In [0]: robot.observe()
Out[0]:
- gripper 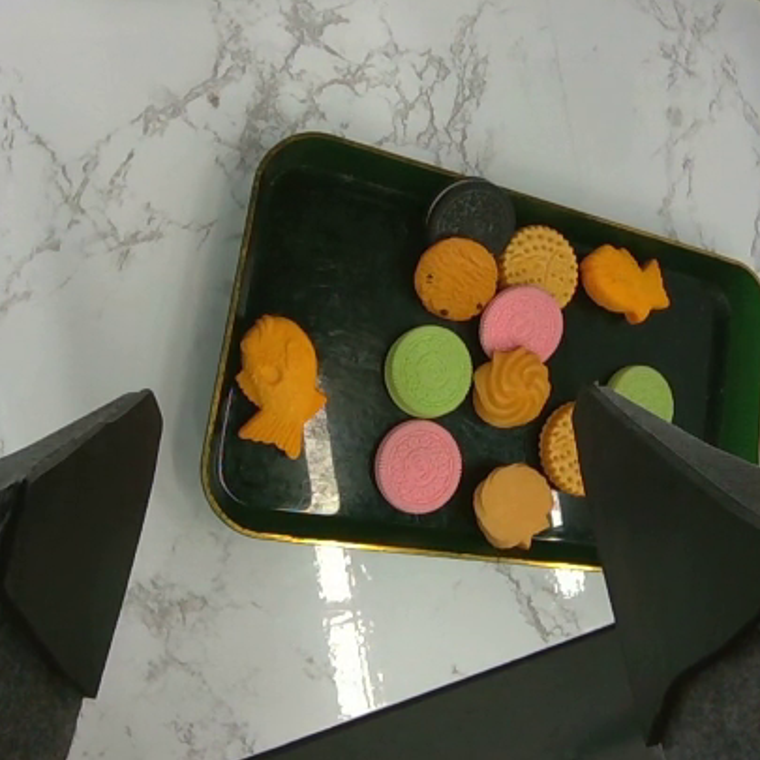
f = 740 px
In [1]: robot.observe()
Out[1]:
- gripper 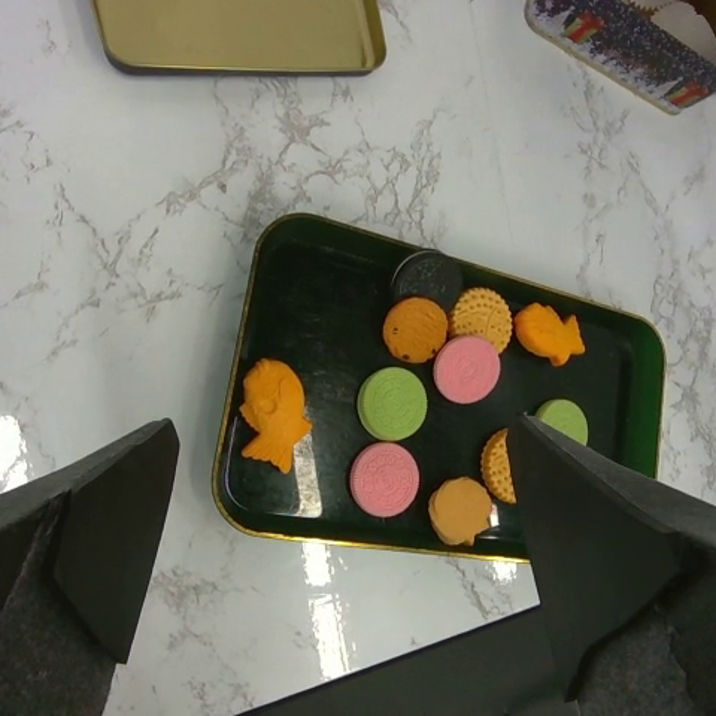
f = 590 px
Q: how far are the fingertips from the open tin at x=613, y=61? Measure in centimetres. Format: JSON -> {"result_cm": 44.5}
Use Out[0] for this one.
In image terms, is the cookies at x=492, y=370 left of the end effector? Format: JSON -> {"result": false}
